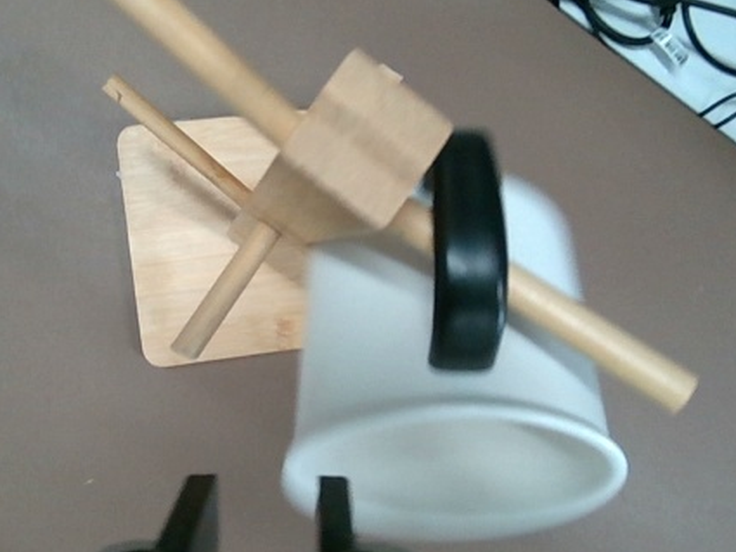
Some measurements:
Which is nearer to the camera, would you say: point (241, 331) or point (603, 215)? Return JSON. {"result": "point (241, 331)"}
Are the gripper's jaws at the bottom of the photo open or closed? The gripper's jaws are open, with a gap between them.
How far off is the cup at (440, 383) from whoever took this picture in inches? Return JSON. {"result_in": 6.2}
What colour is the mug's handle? The mug's handle is black.
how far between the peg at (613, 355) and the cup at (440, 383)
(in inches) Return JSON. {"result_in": 1.5}
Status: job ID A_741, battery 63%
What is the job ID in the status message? A_741
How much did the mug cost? I can't tell the mug's price from the photo.
